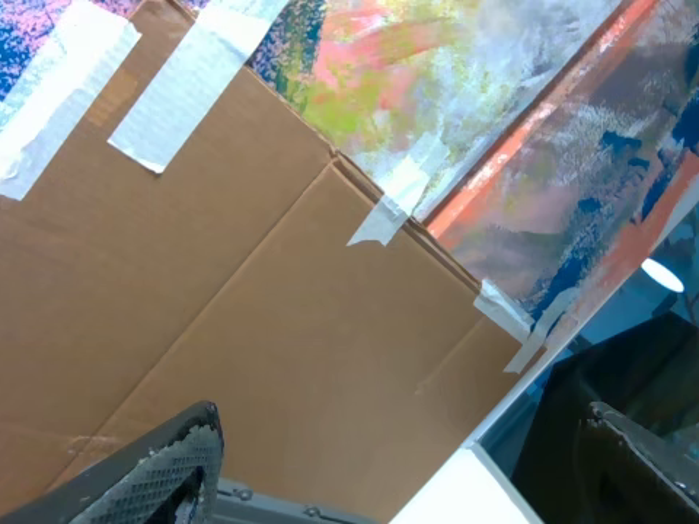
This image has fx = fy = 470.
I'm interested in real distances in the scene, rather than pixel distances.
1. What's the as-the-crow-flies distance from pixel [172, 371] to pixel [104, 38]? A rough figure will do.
about 34 centimetres
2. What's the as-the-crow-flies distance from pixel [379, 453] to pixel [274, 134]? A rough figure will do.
about 56 centimetres
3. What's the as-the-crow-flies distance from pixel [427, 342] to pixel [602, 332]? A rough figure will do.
about 50 centimetres
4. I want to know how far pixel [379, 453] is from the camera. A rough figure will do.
about 78 centimetres
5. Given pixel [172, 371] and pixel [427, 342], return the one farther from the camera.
pixel [427, 342]
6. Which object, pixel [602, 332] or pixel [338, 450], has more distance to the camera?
pixel [602, 332]
